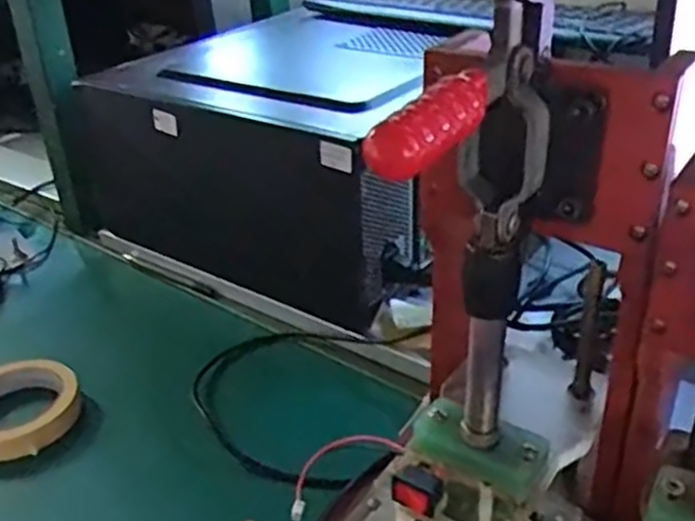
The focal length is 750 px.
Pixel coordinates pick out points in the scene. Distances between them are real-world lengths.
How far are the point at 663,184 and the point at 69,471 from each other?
18.67 inches

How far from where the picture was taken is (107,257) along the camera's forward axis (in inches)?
32.24

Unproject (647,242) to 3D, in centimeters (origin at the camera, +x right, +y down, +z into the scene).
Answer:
(12.4, -0.8, 31.8)

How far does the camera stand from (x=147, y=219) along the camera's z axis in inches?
31.45

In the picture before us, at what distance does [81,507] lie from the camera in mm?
563

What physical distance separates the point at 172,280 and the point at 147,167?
11.8 cm

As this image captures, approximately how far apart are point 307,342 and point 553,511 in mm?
305

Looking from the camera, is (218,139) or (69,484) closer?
(69,484)

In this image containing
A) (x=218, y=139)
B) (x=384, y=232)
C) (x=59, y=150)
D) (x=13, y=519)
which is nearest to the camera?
(x=13, y=519)

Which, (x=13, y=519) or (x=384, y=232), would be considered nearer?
(x=13, y=519)

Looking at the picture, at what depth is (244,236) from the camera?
0.84m

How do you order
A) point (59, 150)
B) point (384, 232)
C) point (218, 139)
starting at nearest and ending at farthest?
point (384, 232) < point (218, 139) < point (59, 150)

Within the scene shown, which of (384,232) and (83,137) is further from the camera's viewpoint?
(83,137)

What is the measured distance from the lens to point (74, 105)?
771 millimetres

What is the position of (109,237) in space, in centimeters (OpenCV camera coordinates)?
(-26.1, -2.6, 81.5)

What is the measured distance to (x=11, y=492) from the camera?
554 mm

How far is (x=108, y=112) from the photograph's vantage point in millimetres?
731

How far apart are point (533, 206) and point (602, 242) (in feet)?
0.11

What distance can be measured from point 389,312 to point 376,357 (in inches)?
1.78

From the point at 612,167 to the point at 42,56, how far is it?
24.99 inches

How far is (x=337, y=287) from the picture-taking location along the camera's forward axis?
895 mm

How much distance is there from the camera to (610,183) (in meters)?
0.31

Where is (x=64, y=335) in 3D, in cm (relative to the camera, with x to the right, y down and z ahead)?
(-28.3, 7.5, 74.1)
